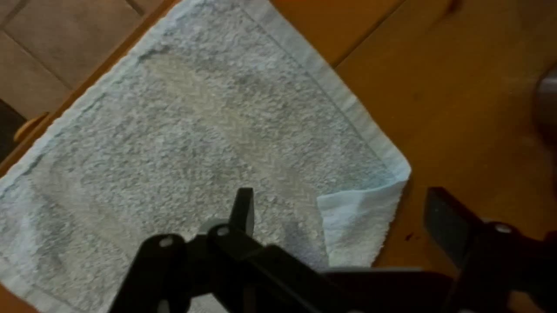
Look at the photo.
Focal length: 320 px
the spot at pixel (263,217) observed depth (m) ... 0.209
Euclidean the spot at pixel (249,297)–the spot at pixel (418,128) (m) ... 0.165
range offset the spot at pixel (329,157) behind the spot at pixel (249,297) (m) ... 0.109
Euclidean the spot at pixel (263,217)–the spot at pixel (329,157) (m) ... 0.058
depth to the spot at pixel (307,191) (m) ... 0.210
